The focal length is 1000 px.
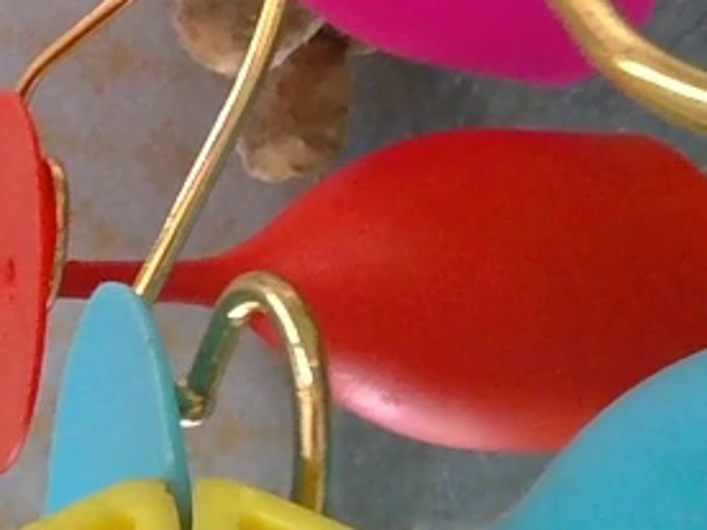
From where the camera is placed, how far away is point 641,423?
0.495 feet

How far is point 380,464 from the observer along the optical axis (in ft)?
2.201

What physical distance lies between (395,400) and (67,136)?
1.872 feet

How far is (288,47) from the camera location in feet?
1.915

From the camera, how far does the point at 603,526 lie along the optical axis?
0.139 m

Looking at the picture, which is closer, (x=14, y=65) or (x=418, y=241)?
(x=418, y=241)

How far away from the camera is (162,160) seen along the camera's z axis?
782mm

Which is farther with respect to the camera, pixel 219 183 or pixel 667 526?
pixel 219 183

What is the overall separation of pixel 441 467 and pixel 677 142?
0.240m

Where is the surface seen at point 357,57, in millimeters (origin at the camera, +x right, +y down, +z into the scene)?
(2, -152, 730)

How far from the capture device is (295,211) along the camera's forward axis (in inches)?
9.19

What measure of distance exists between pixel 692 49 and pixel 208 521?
0.455m

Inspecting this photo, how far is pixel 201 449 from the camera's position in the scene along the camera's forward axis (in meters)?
0.804

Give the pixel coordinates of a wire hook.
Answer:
[288,318]

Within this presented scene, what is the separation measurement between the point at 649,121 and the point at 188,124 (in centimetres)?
40.0

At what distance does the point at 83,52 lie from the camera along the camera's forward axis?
0.745m

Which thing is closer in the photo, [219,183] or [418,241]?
[418,241]

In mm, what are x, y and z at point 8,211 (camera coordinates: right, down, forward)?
(-68, -10, 192)
